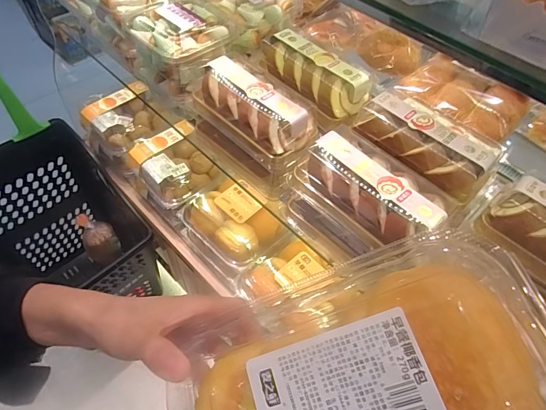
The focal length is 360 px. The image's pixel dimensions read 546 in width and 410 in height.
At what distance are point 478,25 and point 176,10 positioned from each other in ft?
1.58

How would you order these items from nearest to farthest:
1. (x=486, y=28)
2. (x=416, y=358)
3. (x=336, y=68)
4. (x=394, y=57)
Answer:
(x=416, y=358) → (x=486, y=28) → (x=336, y=68) → (x=394, y=57)

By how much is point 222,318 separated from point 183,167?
2.102ft

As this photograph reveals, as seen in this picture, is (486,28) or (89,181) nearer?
(486,28)

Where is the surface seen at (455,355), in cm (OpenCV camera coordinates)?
(8.7, 7.2, 17.4)

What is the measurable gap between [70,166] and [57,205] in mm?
156

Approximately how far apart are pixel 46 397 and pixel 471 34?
1507 millimetres

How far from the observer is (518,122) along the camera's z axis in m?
0.68

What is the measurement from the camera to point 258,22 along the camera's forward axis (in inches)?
25.13

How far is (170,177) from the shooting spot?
0.86 metres

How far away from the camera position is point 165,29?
0.59 metres

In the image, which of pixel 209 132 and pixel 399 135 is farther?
pixel 209 132

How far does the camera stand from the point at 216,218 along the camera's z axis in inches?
31.76

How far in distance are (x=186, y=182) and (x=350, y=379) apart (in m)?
0.75

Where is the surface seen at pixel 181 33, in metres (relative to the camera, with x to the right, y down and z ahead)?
(-0.147, -0.275, 0.586)

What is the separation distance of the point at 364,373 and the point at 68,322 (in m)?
0.21

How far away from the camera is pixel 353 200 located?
452 mm

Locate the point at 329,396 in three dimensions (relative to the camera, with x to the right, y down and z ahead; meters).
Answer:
(0.028, 0.095, 0.181)

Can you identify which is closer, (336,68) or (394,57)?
(336,68)

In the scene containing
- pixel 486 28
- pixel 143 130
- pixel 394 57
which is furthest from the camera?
pixel 143 130

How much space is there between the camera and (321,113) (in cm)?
56.1

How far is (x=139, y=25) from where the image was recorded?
60.5cm

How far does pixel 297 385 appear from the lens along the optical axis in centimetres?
18.8
